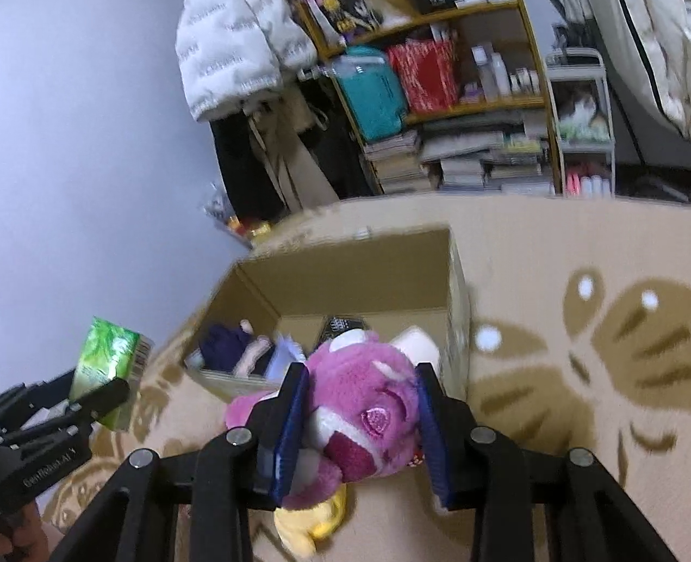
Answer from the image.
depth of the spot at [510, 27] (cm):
80.4
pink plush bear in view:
Yes
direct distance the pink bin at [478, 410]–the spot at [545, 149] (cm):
No pink bin in this image
